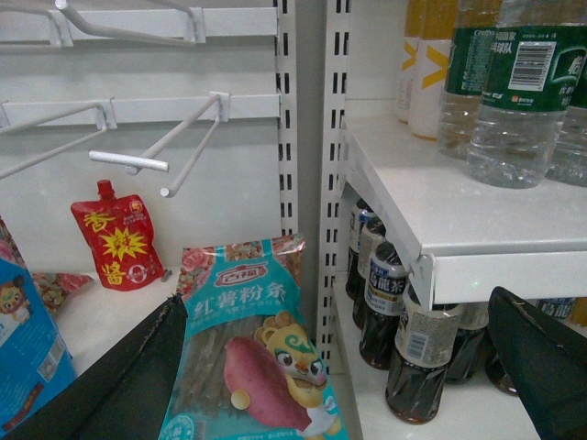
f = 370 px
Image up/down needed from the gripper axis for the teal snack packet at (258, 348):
down
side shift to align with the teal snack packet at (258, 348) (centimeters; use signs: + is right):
-6
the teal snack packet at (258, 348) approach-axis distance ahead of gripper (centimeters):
21
